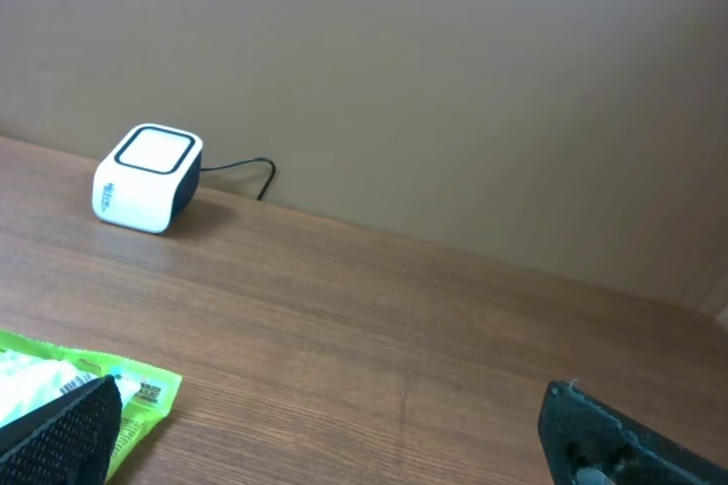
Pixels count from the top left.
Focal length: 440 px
How far must the fingertips go to be at the larger green snack pouch at (8, 372)?
24.5 centimetres
